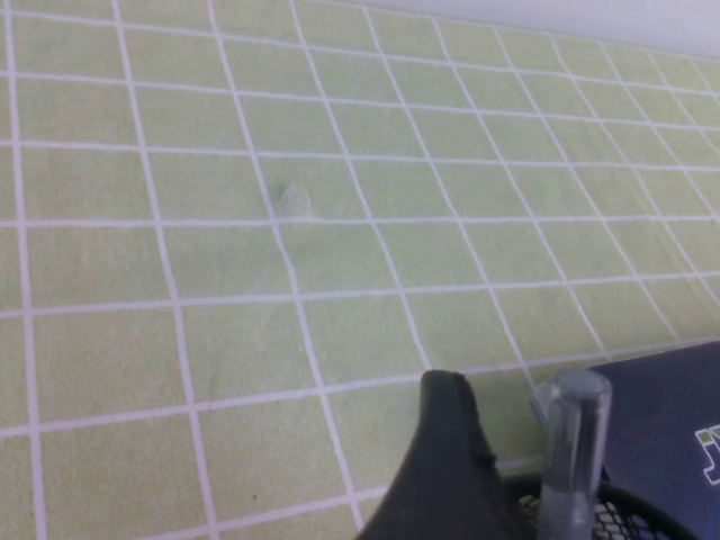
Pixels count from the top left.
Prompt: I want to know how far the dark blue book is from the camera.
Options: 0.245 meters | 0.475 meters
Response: 0.245 meters

